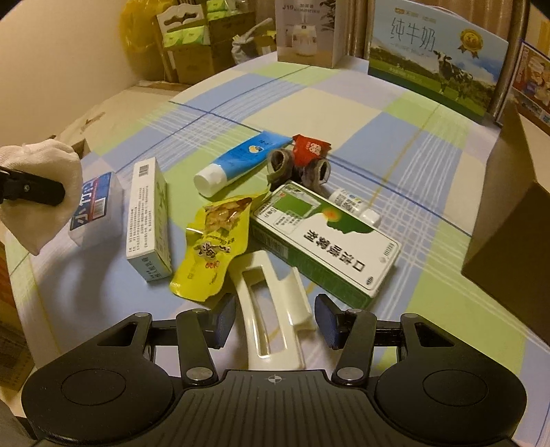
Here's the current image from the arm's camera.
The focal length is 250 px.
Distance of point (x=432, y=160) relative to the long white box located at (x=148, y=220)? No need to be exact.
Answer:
13 inches
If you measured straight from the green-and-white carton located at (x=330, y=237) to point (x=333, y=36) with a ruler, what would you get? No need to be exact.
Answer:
19 inches
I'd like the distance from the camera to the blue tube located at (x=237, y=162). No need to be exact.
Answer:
10 inches
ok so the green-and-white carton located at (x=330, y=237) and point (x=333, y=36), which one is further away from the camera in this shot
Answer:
Point (x=333, y=36)
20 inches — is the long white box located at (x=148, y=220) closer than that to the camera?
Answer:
Yes
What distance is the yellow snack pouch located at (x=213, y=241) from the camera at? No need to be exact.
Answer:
7 inches
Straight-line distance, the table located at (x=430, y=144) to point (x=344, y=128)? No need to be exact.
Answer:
5 inches
